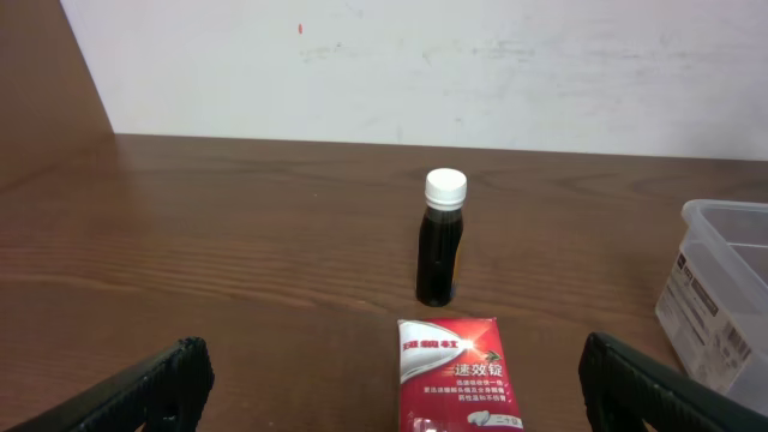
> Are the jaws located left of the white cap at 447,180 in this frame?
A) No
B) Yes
B
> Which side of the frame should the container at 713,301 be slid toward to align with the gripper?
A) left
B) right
A
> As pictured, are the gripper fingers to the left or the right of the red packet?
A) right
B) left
B
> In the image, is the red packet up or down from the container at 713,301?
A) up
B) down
B
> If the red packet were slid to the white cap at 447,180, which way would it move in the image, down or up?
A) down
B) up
B
